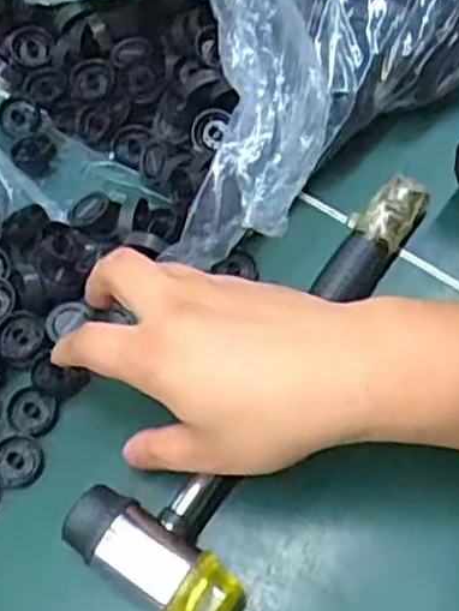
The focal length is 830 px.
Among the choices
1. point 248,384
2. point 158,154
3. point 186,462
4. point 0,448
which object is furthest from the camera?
point 158,154

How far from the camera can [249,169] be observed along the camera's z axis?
1.352 ft

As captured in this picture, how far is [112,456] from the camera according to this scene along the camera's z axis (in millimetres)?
405

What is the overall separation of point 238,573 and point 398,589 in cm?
7.1

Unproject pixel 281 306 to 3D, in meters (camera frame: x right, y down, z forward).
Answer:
(0.022, 0.000, 0.345)

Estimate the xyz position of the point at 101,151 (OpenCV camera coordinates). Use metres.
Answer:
(-0.075, -0.090, 0.488)

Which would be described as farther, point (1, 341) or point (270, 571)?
point (1, 341)

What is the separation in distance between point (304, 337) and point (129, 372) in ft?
0.262

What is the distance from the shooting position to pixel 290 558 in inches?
14.79

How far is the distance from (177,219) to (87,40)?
13.4cm

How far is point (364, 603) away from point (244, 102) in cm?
24.5

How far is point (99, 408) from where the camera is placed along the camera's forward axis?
41.7cm

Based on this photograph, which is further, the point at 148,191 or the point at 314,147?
the point at 148,191

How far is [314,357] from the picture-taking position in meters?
0.321

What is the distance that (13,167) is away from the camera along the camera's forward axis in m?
0.483

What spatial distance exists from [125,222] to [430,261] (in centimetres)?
16.5

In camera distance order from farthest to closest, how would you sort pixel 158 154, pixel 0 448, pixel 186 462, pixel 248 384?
pixel 158 154
pixel 0 448
pixel 186 462
pixel 248 384

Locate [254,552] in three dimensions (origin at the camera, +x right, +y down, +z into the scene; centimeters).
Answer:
(1.1, 11.2, 38.0)

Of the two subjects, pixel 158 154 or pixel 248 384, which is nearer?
pixel 248 384

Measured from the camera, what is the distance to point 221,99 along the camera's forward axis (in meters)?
0.458

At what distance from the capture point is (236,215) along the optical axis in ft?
1.384

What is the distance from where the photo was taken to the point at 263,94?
16.18 inches

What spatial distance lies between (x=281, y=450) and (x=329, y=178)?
0.616 feet
